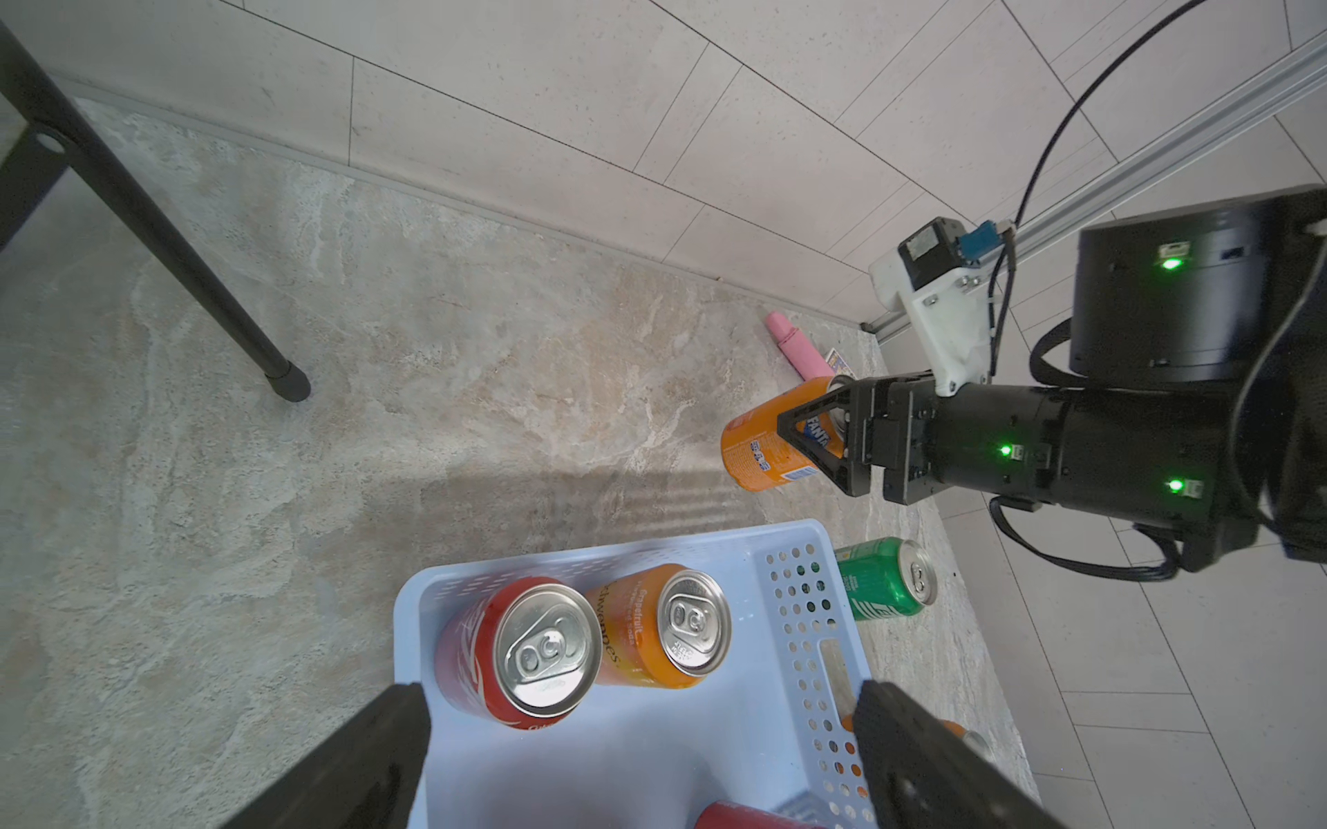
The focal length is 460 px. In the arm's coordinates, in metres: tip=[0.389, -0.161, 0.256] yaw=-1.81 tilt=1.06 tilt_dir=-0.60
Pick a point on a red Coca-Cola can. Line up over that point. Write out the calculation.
Red Coca-Cola can: at (518, 654)
Spot straight below the gripper: (467, 698)
Gap right in the picture ≈ 0.015 m
Gap up in the picture ≈ 0.016 m
Picture right, in the arm's axes = (cos(yaw), sin(yaw)) = (cos(-1.81), sin(-1.81)) = (-0.237, -0.972)
Picture up, in the arm's axes = (-sin(yaw), cos(yaw)) = (0.972, -0.237)
Move = gap right × picture right + gap up × picture up = 0.015 × (-0.237, -0.972) + 0.016 × (0.972, -0.237) = (0.012, -0.018) m
New position = tip + move = (0.389, -0.161) + (0.012, -0.018) = (0.401, -0.179) m
Length of the move = √(0.012² + (-0.018)²) = 0.022 m
Lined up already (within 0.02 m)? 0.022 ≥ 0.02, so no
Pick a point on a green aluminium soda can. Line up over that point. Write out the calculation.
Green aluminium soda can: at (887, 568)
Spot straight below the gripper: (467, 698)
Gap right in the picture ≈ 0.324 m
Gap up in the picture ≈ 0.089 m
Picture right, in the arm's axes = (cos(yaw), sin(yaw)) = (cos(-1.81), sin(-1.81)) = (-0.237, -0.972)
Picture up, in the arm's axes = (-sin(yaw), cos(yaw)) = (0.972, -0.237)
Move = gap right × picture right + gap up × picture up = 0.324 × (-0.237, -0.972) + 0.089 × (0.972, -0.237) = (0.010, -0.336) m
New position = tip + move = (0.389, -0.161) + (0.010, -0.336) = (0.399, -0.497) m
Length of the move = √(0.010² + (-0.336)²) = 0.336 m
Lined up already (within 0.02 m)? 0.336 ≥ 0.02, so no
